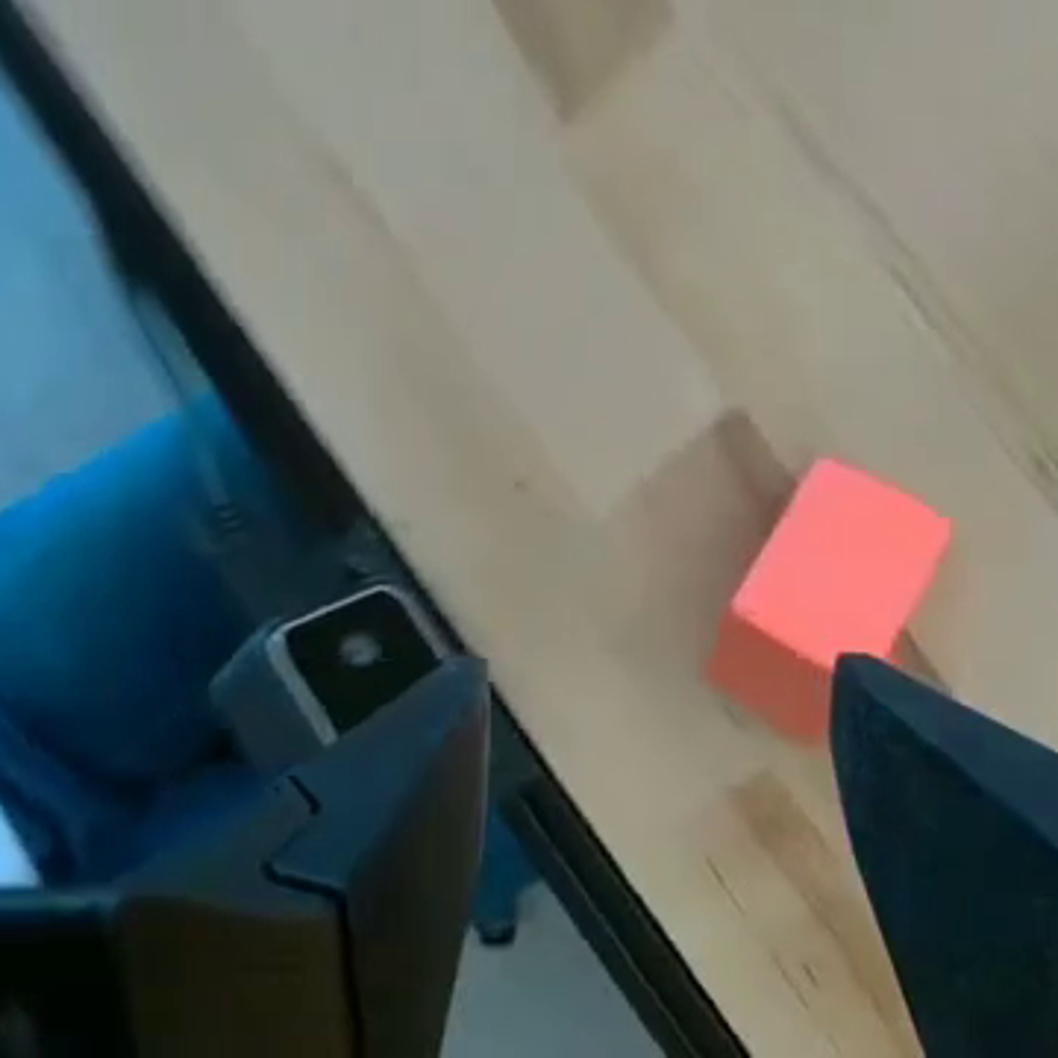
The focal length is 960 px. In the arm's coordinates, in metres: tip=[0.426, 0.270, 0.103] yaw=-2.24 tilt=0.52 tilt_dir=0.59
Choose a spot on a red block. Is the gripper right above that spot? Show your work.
Red block: at (833, 592)
Spot straight below the gripper: (854, 546)
Error right in the image ≈ -0.002 m
Error up in the image ≈ -0.008 m
Image right, in the arm's axes = (cos(yaw), sin(yaw)) = (cos(-2.24), sin(-2.24)) = (-0.620, -0.784)
Image up, in the arm's axes = (-sin(yaw), cos(yaw)) = (0.784, -0.620)
Move = error right × image right + error up × image up = -0.002 × (-0.620, -0.784) + (-0.008) × (0.784, -0.620) = (-0.005, 0.007) m
Goal = tip + move = (0.426, 0.270) + (-0.005, 0.007) = (0.421, 0.277) m
Distance to move = √((-0.005)² + 0.007²) = 0.009 m
Lined up (within 0.02 m)? 0.009 < 0.02, so yes
